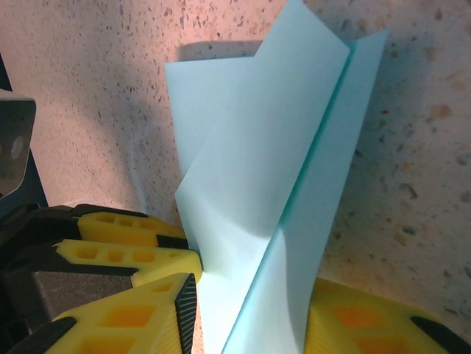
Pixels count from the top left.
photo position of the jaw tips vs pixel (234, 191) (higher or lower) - Lower.
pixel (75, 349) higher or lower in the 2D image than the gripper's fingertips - Lower.
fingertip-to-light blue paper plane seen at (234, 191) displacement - Left: 0.002 m / up: 0.019 m / forward: 0.029 m.
